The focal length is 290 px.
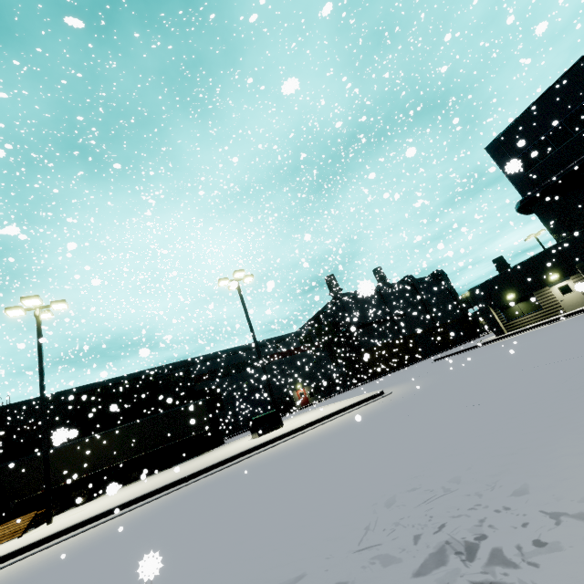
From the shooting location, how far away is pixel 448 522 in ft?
7.77

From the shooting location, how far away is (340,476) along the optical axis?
459cm

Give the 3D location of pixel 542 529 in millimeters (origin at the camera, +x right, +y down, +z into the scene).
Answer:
(1625, 1542, 1895)

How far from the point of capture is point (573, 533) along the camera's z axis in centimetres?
179

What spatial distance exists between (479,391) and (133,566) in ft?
25.0

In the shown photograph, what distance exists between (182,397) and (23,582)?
22880 millimetres

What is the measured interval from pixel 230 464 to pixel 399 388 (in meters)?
9.94

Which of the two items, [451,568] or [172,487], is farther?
[172,487]

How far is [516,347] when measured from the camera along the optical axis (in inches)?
562

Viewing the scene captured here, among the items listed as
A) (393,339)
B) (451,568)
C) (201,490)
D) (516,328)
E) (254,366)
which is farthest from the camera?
(393,339)

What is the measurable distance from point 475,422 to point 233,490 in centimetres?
524

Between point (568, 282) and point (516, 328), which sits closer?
point (568, 282)

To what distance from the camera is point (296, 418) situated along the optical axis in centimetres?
1994

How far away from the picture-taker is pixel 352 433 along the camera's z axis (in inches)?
310

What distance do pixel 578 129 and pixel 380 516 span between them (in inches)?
1151

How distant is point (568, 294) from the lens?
2233 centimetres

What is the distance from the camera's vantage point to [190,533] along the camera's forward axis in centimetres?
468

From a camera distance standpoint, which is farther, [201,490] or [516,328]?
[516,328]

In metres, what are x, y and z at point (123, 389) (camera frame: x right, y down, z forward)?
(-14.88, 8.59, 25.81)

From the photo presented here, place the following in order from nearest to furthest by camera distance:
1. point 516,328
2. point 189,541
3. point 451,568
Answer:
point 451,568
point 189,541
point 516,328

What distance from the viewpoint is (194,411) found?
23094mm

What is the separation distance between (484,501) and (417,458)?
1.74m

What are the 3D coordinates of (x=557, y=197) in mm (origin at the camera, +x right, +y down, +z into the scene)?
(14653, -5220, 16141)
